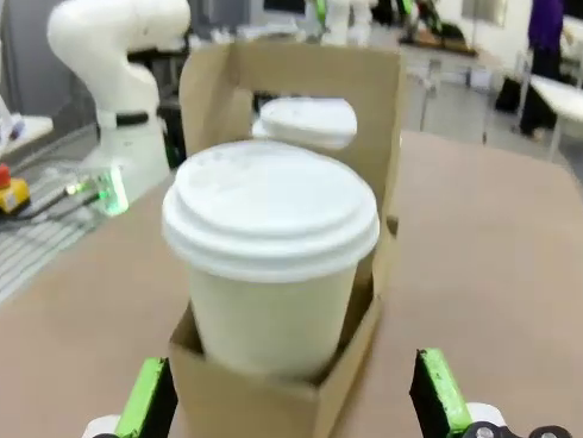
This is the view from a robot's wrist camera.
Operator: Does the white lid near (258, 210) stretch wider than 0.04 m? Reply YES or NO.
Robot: YES.
